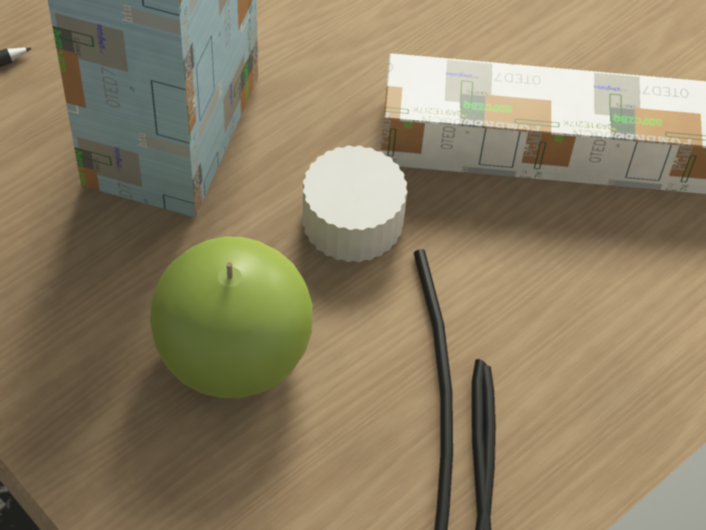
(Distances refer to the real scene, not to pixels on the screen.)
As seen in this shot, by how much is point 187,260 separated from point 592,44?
0.29 meters

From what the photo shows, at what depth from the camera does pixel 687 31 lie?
86.0 cm

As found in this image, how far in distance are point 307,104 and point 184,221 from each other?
0.10m

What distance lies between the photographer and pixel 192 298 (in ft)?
2.21

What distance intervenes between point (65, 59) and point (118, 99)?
0.101 feet

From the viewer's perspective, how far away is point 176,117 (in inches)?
27.95

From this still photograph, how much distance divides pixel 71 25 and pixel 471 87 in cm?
21.2

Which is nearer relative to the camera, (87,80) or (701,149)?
(87,80)

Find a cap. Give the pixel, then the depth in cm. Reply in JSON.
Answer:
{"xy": [354, 203], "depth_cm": 75.0}

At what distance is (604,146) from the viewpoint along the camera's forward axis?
30.34 inches

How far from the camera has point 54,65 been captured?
827 millimetres

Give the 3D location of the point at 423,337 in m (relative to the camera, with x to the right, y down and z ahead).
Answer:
(0.034, 0.035, 0.742)

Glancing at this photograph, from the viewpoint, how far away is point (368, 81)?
83.0 cm

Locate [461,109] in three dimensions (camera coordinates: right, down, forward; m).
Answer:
(0.055, -0.078, 0.771)

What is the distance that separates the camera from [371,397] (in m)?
0.72

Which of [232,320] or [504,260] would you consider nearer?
[232,320]

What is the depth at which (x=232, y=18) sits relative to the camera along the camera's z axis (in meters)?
0.74

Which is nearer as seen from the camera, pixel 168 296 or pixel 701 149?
pixel 168 296
